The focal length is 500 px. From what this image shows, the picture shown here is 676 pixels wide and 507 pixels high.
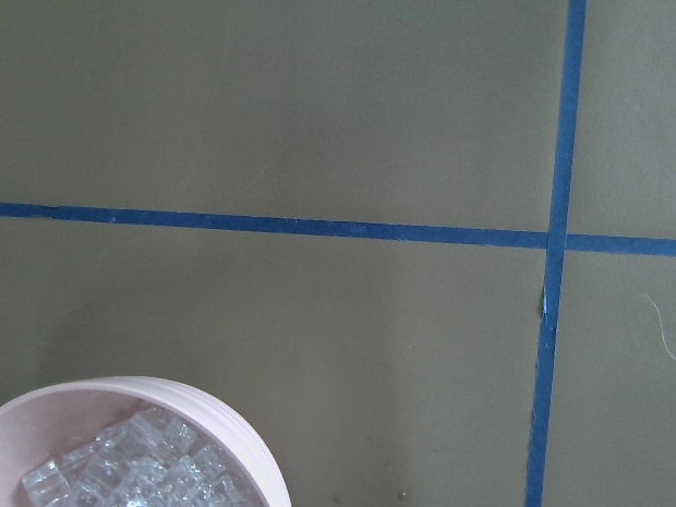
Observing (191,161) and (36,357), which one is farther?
(36,357)

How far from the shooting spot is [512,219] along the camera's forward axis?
1.014 feet

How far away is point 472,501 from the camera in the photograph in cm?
32.2

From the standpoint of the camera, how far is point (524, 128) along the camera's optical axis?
305 mm

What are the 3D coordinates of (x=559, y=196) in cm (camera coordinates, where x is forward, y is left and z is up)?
(30.5, -13.4, 3.4)

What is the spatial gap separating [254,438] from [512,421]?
0.16 m

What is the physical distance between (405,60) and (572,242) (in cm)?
15.2

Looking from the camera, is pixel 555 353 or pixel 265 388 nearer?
pixel 555 353

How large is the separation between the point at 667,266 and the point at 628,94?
0.10m

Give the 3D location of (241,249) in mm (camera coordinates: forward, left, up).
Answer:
(335, 64, 3)

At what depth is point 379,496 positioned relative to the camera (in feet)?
1.08

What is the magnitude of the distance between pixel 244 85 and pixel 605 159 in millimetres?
228

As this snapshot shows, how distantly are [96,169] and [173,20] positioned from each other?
11.3 centimetres

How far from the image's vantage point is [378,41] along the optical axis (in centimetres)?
31.4

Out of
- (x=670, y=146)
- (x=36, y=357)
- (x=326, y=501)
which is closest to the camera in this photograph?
(x=670, y=146)

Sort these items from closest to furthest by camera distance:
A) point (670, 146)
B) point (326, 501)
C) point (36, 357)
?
1. point (670, 146)
2. point (326, 501)
3. point (36, 357)

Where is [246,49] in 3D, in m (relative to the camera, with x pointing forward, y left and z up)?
(0.326, 0.059, 0.132)

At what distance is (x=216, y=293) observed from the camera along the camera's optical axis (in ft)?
1.11

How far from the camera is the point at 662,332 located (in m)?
0.30

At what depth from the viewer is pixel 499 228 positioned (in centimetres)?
31.1

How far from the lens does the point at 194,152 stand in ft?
1.10

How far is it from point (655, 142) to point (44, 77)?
397 millimetres

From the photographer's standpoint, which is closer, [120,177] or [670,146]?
[670,146]
